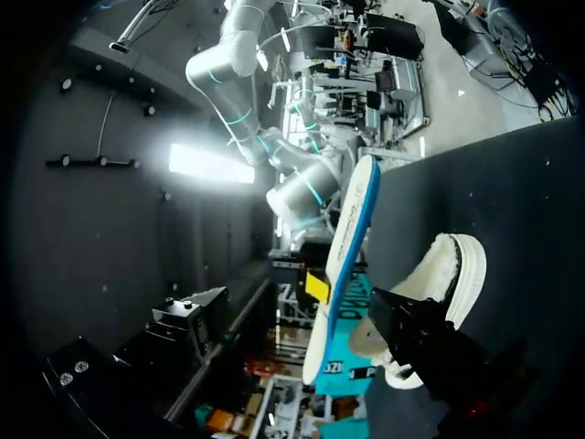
Can you tell how far the spot at (409, 116) is from the camera? Maybe 1.48 m.
Say whether the spot at (194, 80) sits closer to the lens than the spot at (394, 101) does. Yes.
What depth does the camera see the spot at (372, 126) at? Somewhere near 2.66 m.
